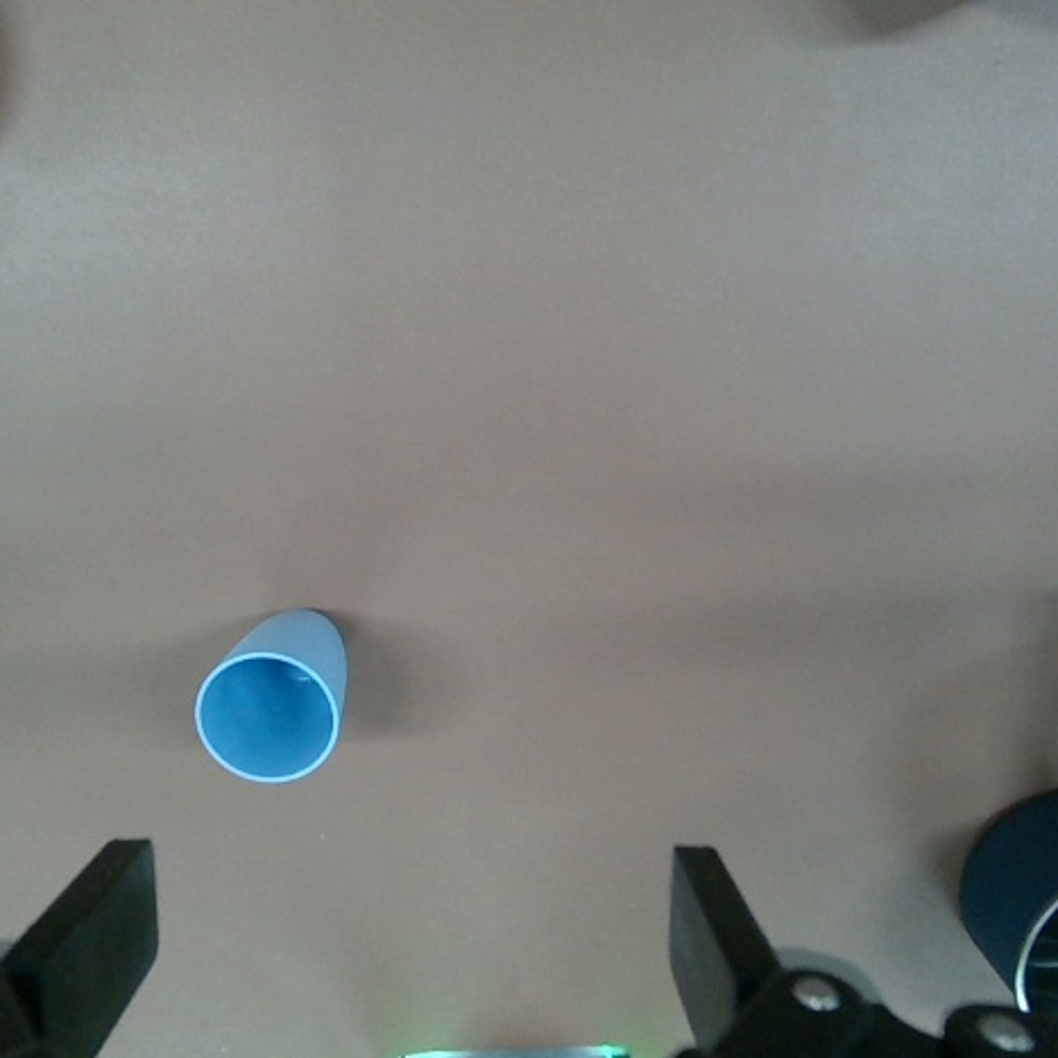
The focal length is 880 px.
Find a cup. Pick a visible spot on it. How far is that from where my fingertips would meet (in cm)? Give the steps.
Where the fingertips would meet: at (421, 866), depth ~ 16.4 cm
Cup: at (270, 703), depth ~ 54.4 cm
Forward = object depth - fingertip depth = 54.4 - 16.4 = 38.0 cm
Right of the fingertips ~ -11.8 cm
Down from the fingertips ~ 3.7 cm
Straight-line distance = sqrt(forward**2 + right**2 + down**2) = sqrt(38.0**2 + (-11.8)**2 + 3.7**2) = 40.0 cm
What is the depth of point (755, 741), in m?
0.601
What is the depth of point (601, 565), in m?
0.566
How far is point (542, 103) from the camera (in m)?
0.495
